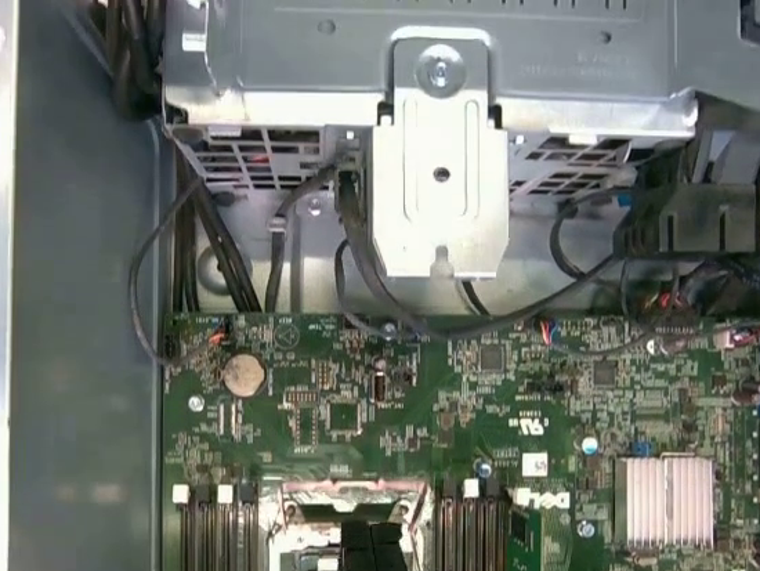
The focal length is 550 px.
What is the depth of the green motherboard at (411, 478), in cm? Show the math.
Real span ≈ 30.1 cm
Endpoints: (163, 465), (755, 497)
Apparent span = sqrt((755 - 163)^2 + (497 - 465)^2) = 593 px
Depth = focal length * real span / apparent span = 550 * 30.1 / 593 = 27.9 cm
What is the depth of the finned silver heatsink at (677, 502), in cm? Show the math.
Real span ≈ 4.7 cm
Endpoints: (616, 502), (712, 502)
Apparent span = 712 - 616 = 96 px
Depth = focal length * real span / apparent span = 550 * 4.7 / 96 = 26.9 cm
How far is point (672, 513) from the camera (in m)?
0.27
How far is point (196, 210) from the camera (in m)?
0.28
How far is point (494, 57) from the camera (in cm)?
19.5
